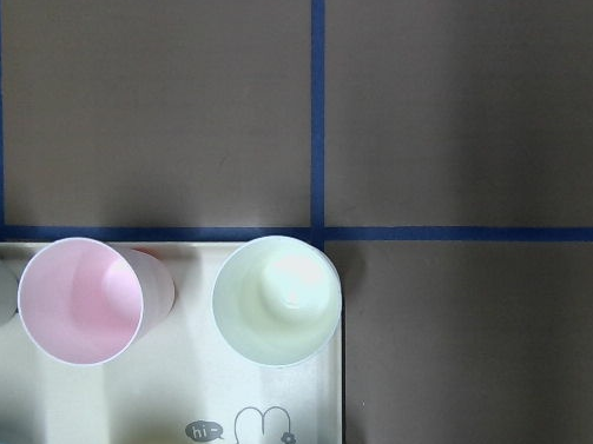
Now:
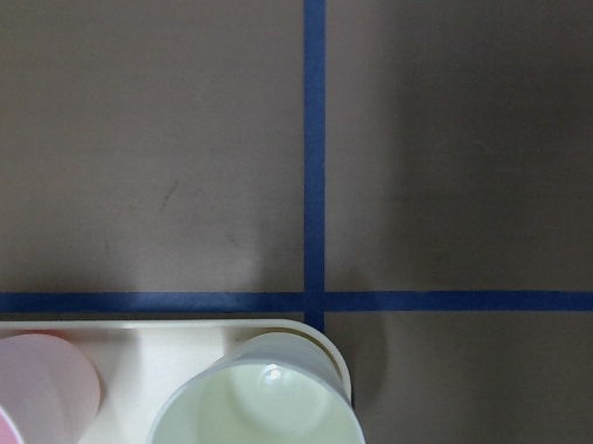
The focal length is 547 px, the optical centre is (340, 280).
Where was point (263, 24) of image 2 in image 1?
[286, 53]
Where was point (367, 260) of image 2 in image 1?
[352, 205]
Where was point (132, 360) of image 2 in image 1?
[196, 272]
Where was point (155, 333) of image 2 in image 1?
[211, 253]
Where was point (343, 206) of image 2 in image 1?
[336, 169]
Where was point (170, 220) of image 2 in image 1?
[223, 179]
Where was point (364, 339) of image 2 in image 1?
[351, 260]
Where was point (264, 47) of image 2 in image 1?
[286, 67]
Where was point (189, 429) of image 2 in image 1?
[233, 303]
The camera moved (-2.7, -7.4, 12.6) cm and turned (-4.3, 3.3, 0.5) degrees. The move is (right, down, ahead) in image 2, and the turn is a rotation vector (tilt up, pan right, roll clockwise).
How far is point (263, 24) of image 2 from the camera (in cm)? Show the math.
In image 1: (286, 53)
Lens distortion: small
With the camera's turn undone = (286, 53) rotated by (4.3, -3.3, -0.5) degrees = (249, 2)
Parallax in y = 2 - 24 = -22 px
Pixels from centre = 2 - 280 = -278 px
Depth = (focal length * move down - pixels from centre * move ahead) / parallax = (547 * (-7.4) - (-278) * 12.6) / (-22) = (-4047.8 - (-3502.8)) / (-22) = -545 / (-22) = 24.8 cm
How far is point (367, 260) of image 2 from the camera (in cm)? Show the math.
In image 1: (352, 205)
Lens distortion: small
With the camera's turn undone = (352, 205) rotated by (4.3, -3.3, -0.5) degrees = (320, 163)
Parallax in y = 163 - 260 = -97 px
Pixels from centre = 163 - 280 = -117 px
Depth = (focal length * move down - pixels from centre * move ahead) / parallax = (547 * (-7.4) - (-117) * 12.6) / (-97) = (-4047.8 - (-1474.2)) / (-97) = -2573.6 / (-97) = 26.5 cm
